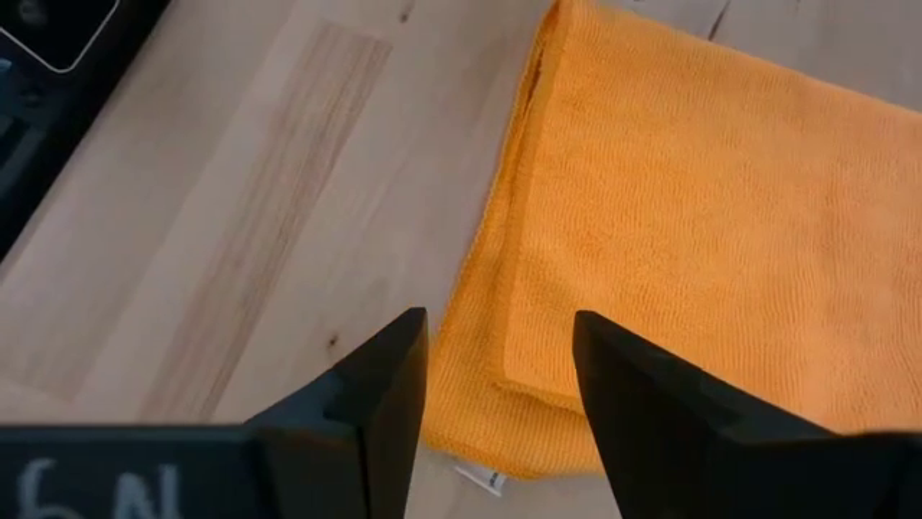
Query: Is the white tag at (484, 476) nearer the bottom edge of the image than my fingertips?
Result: yes
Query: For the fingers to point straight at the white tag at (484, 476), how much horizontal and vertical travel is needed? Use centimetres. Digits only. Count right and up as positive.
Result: -0.3, -8.5
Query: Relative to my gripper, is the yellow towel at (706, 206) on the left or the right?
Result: right
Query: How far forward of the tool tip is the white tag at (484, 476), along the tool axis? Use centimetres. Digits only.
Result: 4.4
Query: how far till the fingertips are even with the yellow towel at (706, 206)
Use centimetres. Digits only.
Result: 10.6
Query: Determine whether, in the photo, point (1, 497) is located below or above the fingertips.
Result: below
